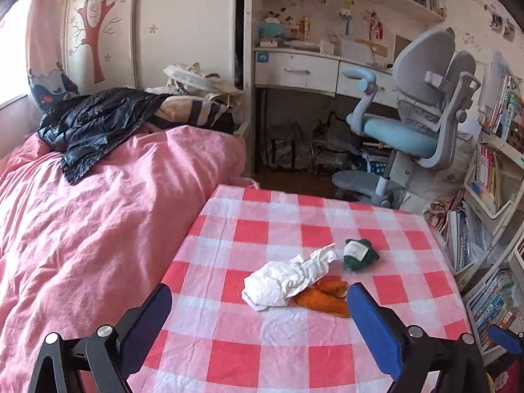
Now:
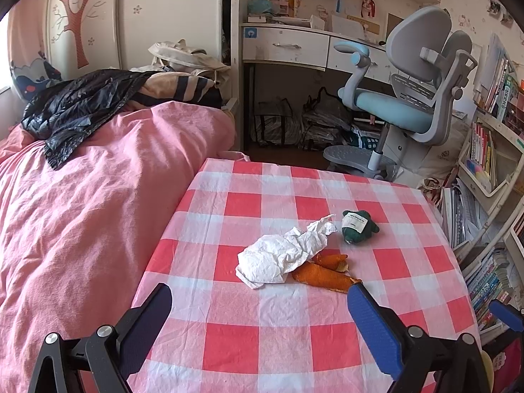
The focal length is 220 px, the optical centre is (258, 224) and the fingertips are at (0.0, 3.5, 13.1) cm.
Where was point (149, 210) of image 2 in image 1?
[162, 232]
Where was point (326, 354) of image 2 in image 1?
[322, 372]
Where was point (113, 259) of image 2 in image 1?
[127, 276]
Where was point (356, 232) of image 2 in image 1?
[356, 261]
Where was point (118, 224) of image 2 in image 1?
[133, 243]
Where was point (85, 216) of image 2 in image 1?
[102, 234]
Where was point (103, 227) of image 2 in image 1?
[119, 246]
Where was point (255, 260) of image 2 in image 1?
[260, 284]
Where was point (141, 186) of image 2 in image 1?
[155, 209]
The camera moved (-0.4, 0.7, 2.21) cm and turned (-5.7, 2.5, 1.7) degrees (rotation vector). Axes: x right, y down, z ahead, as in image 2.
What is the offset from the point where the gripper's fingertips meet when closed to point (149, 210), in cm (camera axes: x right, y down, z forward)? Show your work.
Match in image 1: (162, 232)
Lens distortion: small
Without the rotation = (162, 232) rotated by (5.7, -2.5, -1.7) degrees = (150, 213)
Parallax in y = 213 - 210 = 3 px, too small to triangulate
Depth: about 29.4 cm
Right of the camera: about -16.0 cm
Down from the camera: about -2.0 cm
Offset = (right, down, depth) - fingertips = (-16.0, -2.0, 29.4) - (0.0, 3.5, 13.1) = (-16.0, -5.5, 16.3) cm
Would closing now pinch that exact spot? no
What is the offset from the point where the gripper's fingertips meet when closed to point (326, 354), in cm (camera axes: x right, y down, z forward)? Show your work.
Match in image 1: (322, 372)
Lens distortion: too large to triangulate
Depth: about 19.2 cm
Right of the camera: about 7.1 cm
Down from the camera: about 13.6 cm
Offset = (right, down, depth) - fingertips = (7.1, 13.6, 19.2) - (0.0, 3.5, 13.1) = (7.1, 10.1, 6.1) cm
Would closing now pinch that exact spot? no
